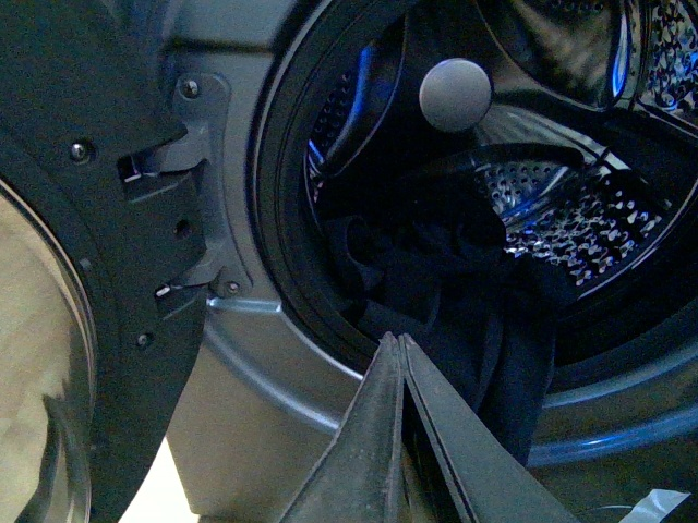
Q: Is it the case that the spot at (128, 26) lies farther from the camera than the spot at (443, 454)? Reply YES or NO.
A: YES.
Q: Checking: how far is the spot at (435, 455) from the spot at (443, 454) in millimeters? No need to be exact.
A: Approx. 3 millimetres.
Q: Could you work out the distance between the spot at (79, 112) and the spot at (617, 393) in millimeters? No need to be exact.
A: Approx. 445 millimetres.
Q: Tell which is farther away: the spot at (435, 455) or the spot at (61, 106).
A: The spot at (61, 106).
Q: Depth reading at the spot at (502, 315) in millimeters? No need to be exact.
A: Approx. 403 millimetres.
